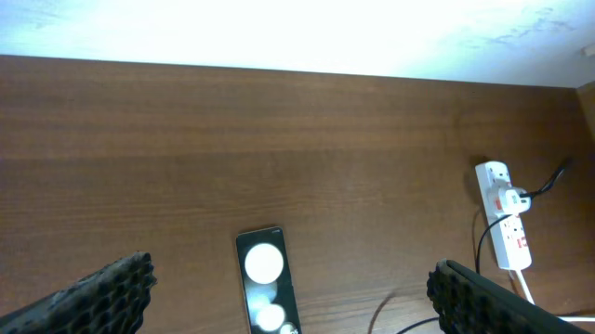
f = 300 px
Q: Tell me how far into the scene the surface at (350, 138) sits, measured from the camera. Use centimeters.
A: roughly 53.9 centimeters
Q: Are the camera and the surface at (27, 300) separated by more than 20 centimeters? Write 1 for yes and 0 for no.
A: 1
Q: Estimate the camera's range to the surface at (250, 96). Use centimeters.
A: roughly 50.0 centimeters
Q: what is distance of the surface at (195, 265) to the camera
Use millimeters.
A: roughly 412 millimeters
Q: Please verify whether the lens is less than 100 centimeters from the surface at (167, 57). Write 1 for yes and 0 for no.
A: 1
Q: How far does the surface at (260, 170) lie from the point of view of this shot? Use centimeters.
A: roughly 47.4 centimeters
